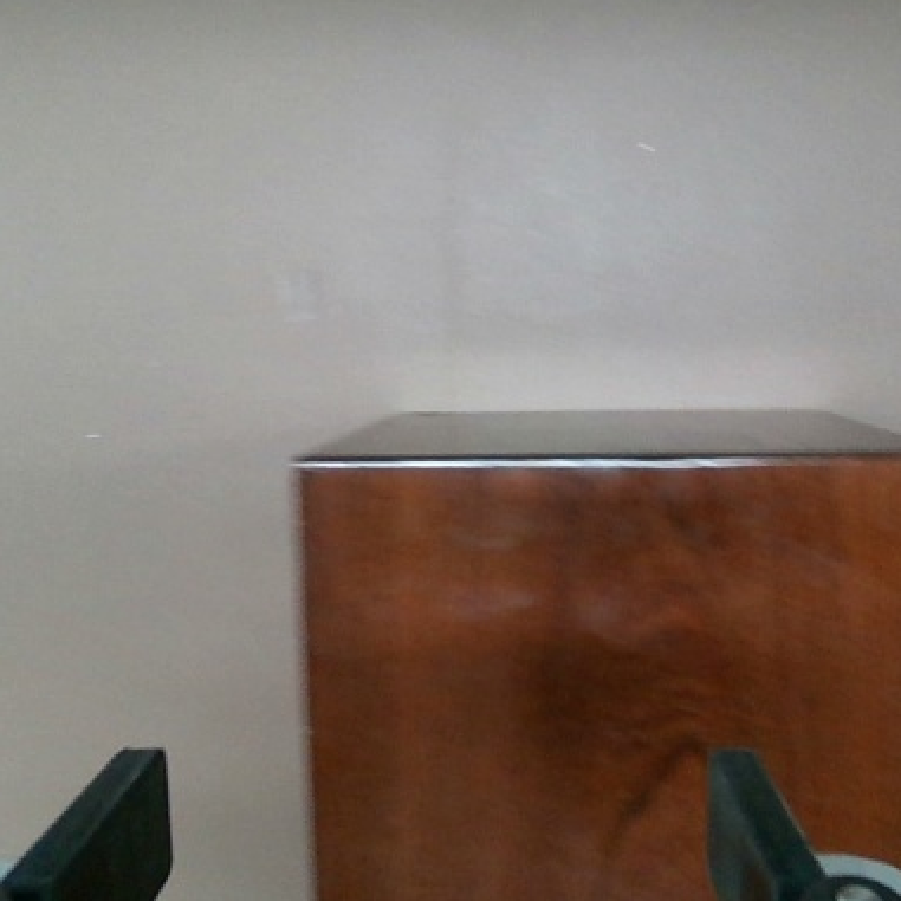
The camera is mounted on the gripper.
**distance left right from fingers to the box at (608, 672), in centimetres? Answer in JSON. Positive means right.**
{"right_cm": 5}

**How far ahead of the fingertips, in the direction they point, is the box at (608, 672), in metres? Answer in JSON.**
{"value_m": 0.20}

